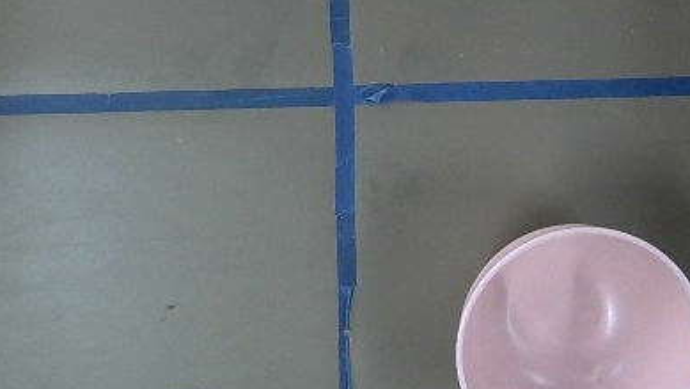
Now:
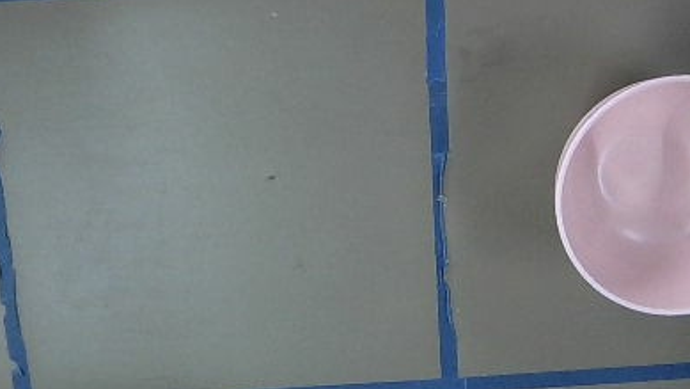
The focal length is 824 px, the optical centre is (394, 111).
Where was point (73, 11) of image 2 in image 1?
out of view
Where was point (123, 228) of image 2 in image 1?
[12, 355]
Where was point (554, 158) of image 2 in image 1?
[460, 302]
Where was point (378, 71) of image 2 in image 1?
[285, 202]
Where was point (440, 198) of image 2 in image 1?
[346, 332]
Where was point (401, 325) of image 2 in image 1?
out of view
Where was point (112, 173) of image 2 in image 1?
[3, 297]
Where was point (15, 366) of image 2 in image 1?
out of view
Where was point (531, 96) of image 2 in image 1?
[441, 232]
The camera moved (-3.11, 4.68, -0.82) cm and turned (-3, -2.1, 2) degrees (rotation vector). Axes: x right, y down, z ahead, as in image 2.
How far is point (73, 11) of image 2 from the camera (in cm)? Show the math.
In image 1: out of view, so can't triangulate
Depth ~ 42.7 cm
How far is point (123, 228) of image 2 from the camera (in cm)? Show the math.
In image 1: (12, 355)
Lens distortion: small
Corrected for the turn = (12, 355) rotated by (3, 2.1, -2) degrees = (61, 318)
Disparity in y = 318 - 228 = 90 px
Pixels from centre = 318 - 111 = 207 px
Depth = (focal length * move down - pixels from centre * move ahead) / disparity = (824 * 4.68 - 207 * (-0.82)) / 90 = (3856.32 - (-169.74)) / 90 = 4026.06 / 90 = 44.7 cm
